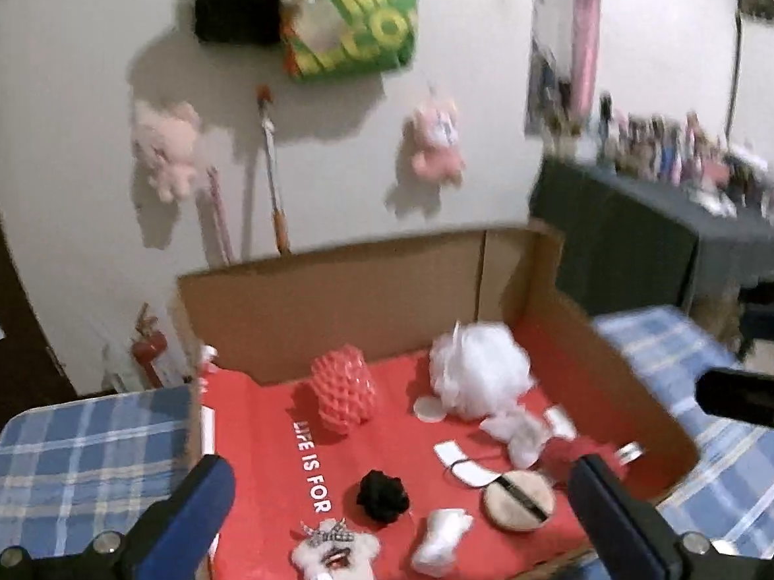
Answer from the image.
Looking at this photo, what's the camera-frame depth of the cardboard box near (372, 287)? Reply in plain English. It's about 14.3 inches away.
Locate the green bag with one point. (360, 9)
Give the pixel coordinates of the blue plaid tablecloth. (68, 464)
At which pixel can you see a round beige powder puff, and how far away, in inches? (517, 499), 11.1 inches
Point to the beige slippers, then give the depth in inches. The camera can't see the beige slippers from here.
